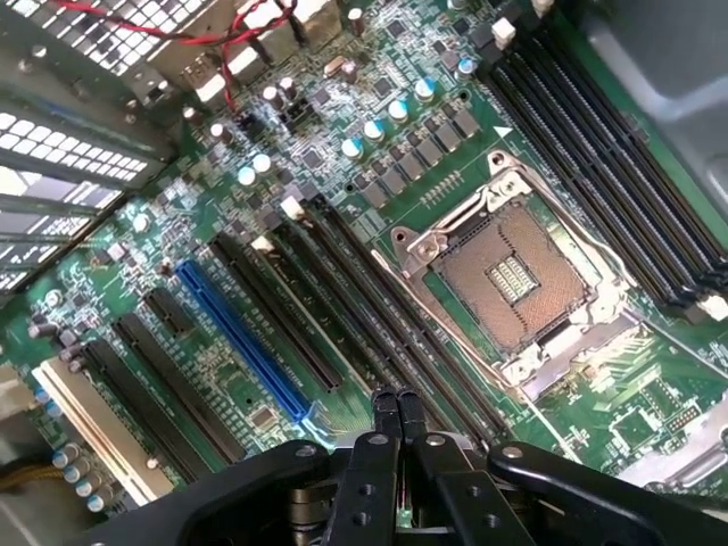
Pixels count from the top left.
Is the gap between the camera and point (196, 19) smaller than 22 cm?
yes
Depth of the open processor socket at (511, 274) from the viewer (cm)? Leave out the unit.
20.6
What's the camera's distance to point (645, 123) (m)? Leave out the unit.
0.201
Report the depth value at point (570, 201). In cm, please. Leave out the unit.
20.4
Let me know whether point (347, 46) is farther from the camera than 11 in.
no
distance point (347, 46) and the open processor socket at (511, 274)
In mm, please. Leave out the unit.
130
